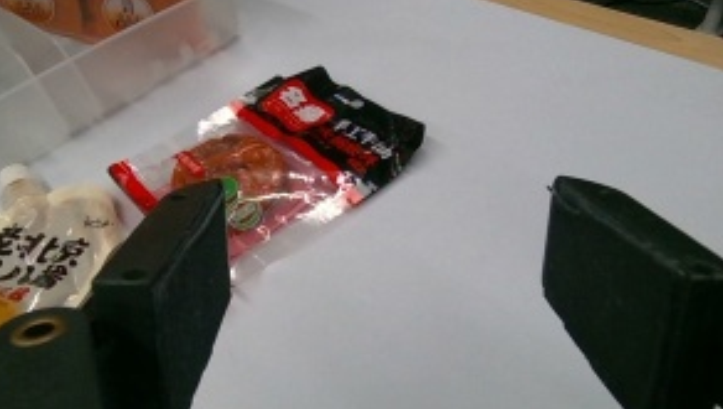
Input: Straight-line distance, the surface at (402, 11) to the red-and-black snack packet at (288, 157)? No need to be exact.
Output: about 20cm
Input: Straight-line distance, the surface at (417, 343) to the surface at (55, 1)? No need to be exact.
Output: about 34cm
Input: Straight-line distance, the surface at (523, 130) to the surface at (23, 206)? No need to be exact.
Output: about 29cm
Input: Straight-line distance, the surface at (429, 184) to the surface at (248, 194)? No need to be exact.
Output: about 10cm
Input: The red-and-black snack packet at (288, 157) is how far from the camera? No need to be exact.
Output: about 29cm
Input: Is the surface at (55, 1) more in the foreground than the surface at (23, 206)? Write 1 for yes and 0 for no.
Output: 0
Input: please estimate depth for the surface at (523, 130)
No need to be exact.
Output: about 32cm
